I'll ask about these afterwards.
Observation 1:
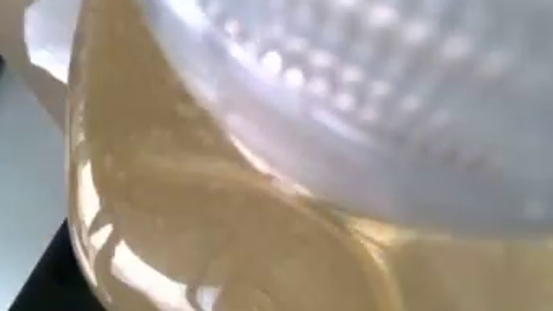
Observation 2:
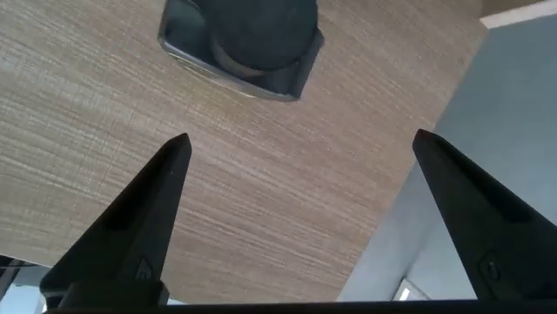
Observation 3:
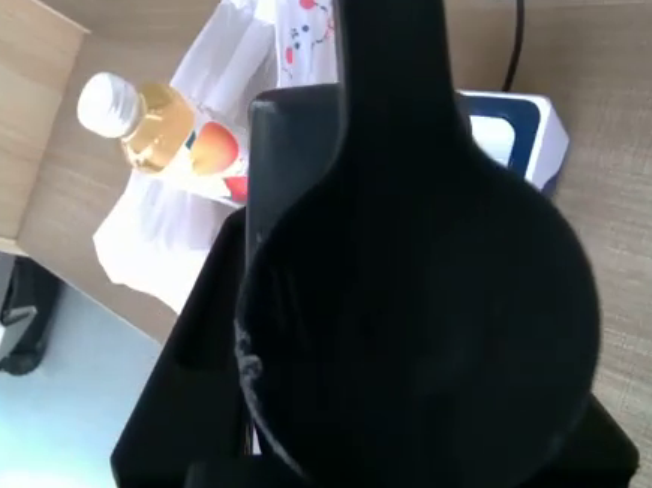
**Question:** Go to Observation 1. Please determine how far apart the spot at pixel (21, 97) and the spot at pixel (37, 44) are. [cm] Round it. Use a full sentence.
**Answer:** The spot at pixel (37, 44) lies at a distance from the spot at pixel (21, 97) of about 149 centimetres.

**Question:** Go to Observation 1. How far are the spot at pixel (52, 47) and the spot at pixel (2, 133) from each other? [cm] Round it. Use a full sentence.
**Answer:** The real-world distance between the spot at pixel (52, 47) and the spot at pixel (2, 133) is approximately 152 centimetres.

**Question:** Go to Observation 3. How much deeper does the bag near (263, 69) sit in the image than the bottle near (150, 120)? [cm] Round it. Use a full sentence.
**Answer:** The depth gap between the bottle near (150, 120) and the farther bag near (263, 69) is 13 centimetres.

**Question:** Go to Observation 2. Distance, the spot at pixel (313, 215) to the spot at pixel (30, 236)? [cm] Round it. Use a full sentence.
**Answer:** A straight line from the spot at pixel (313, 215) to the spot at pixel (30, 236) would be 22 centimetres long.

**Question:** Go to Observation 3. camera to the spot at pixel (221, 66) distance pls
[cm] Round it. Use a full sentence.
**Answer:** Seen from the camera, the spot at pixel (221, 66) lies at a depth of 48 centimetres.

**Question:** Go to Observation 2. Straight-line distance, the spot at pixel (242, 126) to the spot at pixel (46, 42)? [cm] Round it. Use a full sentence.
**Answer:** Measured in 3D, the distance from the spot at pixel (242, 126) to the spot at pixel (46, 42) is 14 centimetres.

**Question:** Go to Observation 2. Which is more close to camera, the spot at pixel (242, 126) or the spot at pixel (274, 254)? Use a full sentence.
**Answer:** Of the spot at pixel (242, 126) and the spot at pixel (274, 254), the one in front from the camera's view is the spot at pixel (242, 126).

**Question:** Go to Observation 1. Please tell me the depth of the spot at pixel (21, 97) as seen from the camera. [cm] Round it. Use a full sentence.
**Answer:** The range from the camera to the spot at pixel (21, 97) is 172 centimetres.

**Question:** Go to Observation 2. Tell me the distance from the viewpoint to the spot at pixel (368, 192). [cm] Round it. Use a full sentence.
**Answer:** The photo places the spot at pixel (368, 192) at a depth of 29 centimetres.

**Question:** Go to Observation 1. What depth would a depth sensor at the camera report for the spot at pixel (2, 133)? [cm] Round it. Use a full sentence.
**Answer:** Relative to the camera, the spot at pixel (2, 133) sits at a depth of 171 centimetres.

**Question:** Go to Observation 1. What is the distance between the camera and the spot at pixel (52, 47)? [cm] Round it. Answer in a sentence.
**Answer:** The distance between the camera and the spot at pixel (52, 47) comes out to 39 centimetres.

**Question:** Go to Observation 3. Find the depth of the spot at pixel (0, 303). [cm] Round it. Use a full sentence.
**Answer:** From the look of it, the spot at pixel (0, 303) is 160 centimetres from the camera.

